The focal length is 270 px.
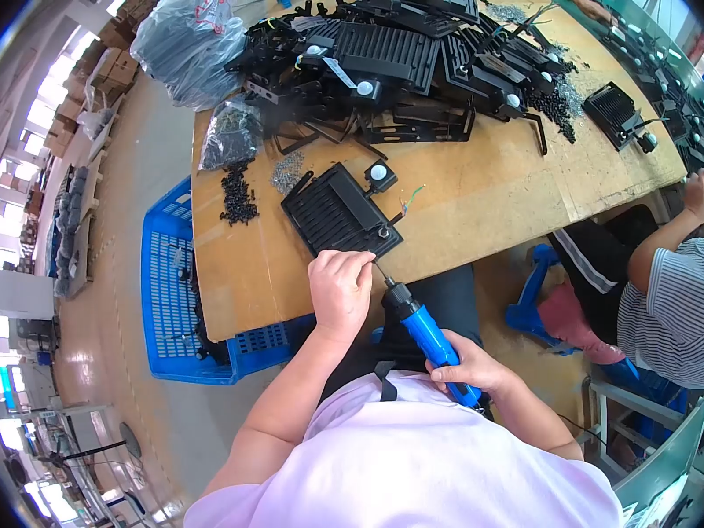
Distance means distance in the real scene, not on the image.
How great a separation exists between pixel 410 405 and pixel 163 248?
0.98 meters

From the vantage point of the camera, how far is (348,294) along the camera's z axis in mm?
335

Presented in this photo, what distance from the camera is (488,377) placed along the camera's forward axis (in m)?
0.32

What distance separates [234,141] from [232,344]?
1.435 feet

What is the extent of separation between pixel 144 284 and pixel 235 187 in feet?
1.80

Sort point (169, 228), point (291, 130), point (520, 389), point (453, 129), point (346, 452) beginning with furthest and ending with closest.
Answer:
1. point (169, 228)
2. point (291, 130)
3. point (453, 129)
4. point (520, 389)
5. point (346, 452)

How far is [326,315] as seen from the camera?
35.1cm

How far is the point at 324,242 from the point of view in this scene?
42.8 centimetres

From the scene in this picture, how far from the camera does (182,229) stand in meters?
0.93

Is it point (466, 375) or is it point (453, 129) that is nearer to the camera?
point (466, 375)

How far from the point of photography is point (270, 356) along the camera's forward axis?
27.90 inches

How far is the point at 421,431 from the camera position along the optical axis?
24.0 centimetres

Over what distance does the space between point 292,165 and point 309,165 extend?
3.5 centimetres

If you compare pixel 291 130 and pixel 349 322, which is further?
pixel 291 130

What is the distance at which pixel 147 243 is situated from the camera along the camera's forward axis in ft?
2.55

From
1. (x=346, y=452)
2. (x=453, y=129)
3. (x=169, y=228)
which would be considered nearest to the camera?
(x=346, y=452)

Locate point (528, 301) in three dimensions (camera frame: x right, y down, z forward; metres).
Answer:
(0.685, 0.144, 0.888)

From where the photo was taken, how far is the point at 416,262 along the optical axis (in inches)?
16.06

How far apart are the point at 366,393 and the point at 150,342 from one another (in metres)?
0.73

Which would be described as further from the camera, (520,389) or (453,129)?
(453,129)

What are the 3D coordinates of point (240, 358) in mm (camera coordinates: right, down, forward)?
(-258, 216, 559)

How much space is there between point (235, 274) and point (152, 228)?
628mm

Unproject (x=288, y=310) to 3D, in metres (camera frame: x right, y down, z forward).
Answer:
(-0.110, 0.079, 0.454)
